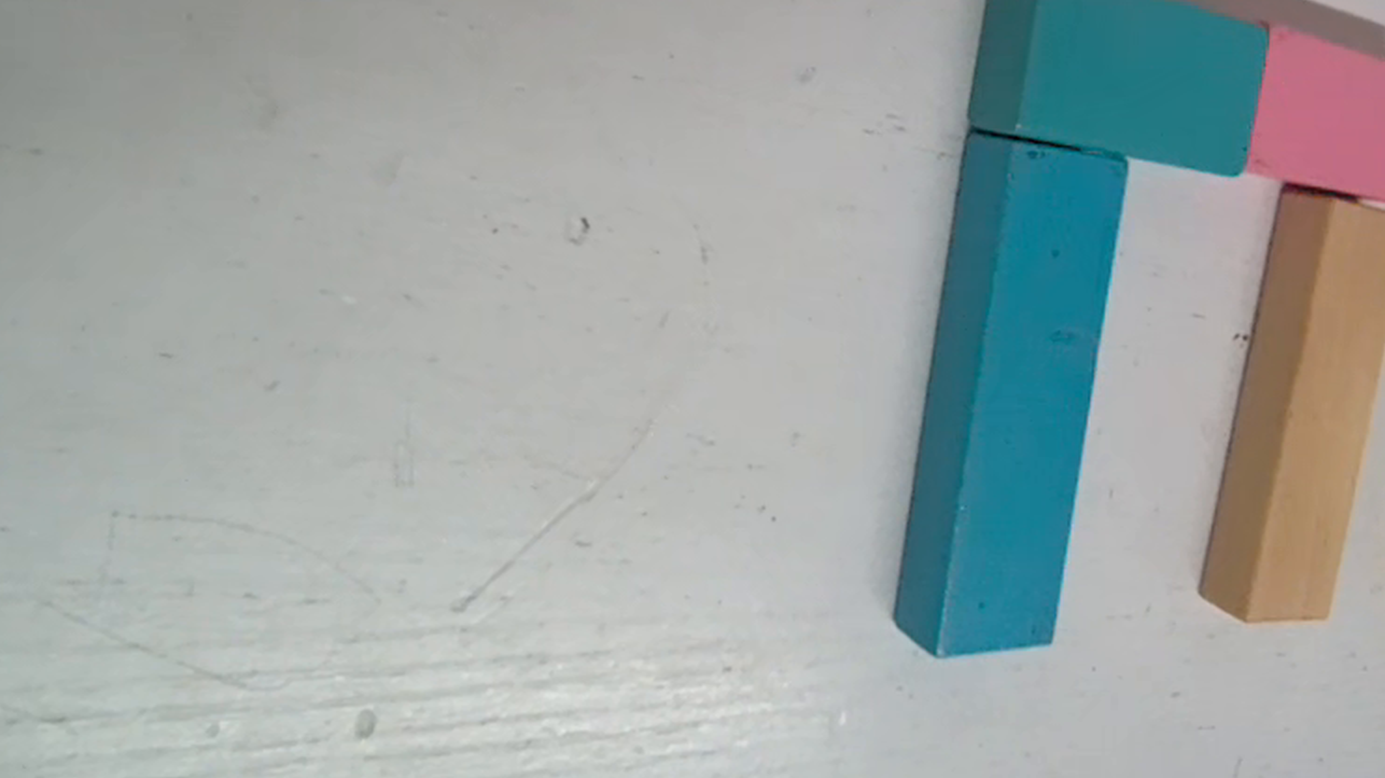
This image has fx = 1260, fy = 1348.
the plain wood block near <1337, 245> span ... 8.8 centimetres.
the plain wood block near <1337, 245> - width ... 3.1 centimetres.
